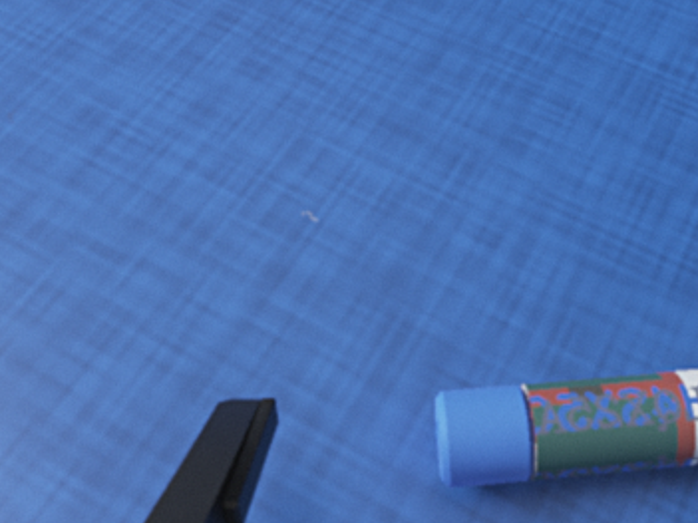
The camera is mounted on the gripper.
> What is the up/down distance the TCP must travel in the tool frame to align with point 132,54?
0.029 m up
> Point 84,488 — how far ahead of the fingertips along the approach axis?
0.008 m
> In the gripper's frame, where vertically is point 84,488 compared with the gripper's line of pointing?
0.023 m down
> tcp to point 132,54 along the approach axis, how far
0.082 m
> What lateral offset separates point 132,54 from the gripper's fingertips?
0.084 m to the left
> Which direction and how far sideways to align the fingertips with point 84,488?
0.072 m to the left
